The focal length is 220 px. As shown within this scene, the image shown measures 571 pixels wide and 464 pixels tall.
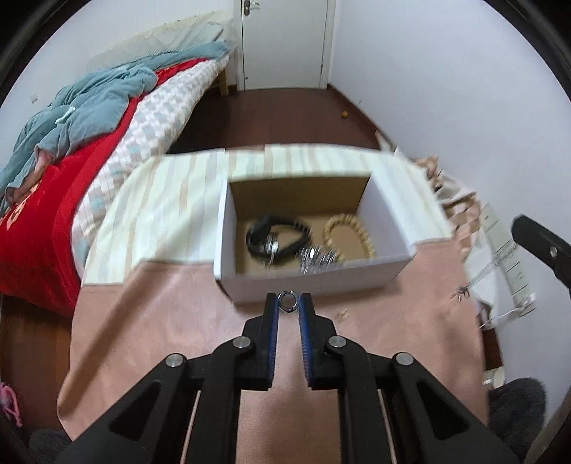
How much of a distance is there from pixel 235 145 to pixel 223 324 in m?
1.185

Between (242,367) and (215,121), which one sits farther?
(215,121)

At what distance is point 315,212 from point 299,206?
0.084ft

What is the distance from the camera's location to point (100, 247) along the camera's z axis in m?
0.243

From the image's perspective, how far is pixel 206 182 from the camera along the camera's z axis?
320mm

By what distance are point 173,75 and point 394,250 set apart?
126.5 cm

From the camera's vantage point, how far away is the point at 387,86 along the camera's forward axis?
100.7 cm

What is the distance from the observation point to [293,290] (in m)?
0.203

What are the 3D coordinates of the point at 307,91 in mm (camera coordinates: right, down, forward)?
(200, -1498, 1802)

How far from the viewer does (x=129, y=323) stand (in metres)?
0.190

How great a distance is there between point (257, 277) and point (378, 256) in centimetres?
15.7

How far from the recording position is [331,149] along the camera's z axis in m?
0.390

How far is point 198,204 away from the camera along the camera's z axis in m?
0.270

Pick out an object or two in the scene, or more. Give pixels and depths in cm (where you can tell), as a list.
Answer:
- thin necklace [462, 292]
- small earring [343, 314]: 22.0 cm
- pink cloth [171, 314]: 20.9 cm
- small silver ring [287, 302]
- gold bead bracelet [348, 230]
- bed [71, 150]

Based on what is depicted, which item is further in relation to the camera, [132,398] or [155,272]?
[155,272]

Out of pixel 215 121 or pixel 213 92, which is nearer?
pixel 215 121

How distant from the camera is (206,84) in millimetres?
842

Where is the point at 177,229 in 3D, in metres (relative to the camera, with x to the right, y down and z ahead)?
(-0.135, -0.016, 0.246)
